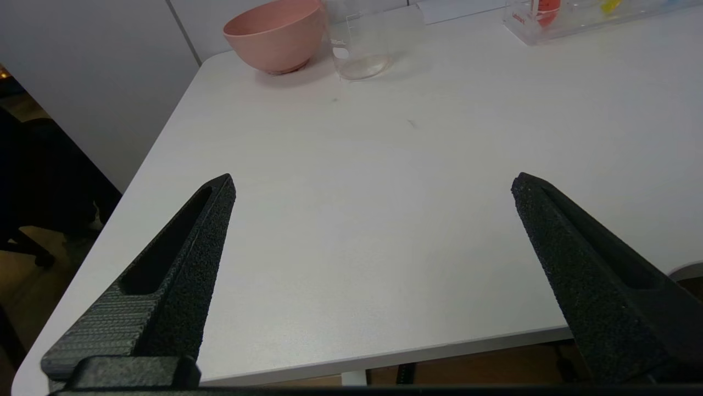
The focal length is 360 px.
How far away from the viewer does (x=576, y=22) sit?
1.352 ft

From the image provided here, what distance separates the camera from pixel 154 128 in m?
0.80

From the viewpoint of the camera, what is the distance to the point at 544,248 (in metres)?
0.10

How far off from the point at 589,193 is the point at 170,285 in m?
0.28

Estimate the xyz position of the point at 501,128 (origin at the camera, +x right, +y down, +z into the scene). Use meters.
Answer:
(0.142, -0.061, 0.326)

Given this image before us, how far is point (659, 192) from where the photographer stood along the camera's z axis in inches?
9.62

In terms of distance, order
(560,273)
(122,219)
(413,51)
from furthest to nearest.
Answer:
(413,51)
(122,219)
(560,273)

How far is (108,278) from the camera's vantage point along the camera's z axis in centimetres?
30.4

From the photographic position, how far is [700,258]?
0.683 feet

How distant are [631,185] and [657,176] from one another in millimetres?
20

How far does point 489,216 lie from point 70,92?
0.86 metres

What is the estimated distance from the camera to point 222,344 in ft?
0.78

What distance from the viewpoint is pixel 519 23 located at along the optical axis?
0.45 meters

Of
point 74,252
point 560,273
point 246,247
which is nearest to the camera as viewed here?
point 560,273

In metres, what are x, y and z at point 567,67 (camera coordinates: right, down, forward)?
(0.229, -0.133, 0.367)

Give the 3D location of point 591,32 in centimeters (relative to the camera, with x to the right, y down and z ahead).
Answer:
(27.9, -18.6, 40.2)

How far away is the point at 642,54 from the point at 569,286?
15.58 inches

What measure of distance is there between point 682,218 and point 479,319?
0.15 meters

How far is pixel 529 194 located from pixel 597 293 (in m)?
0.04

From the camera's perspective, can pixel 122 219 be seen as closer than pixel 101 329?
No

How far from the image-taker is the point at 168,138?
1.471ft

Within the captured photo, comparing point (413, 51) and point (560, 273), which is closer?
point (560, 273)

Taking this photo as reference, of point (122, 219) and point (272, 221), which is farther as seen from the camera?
point (122, 219)
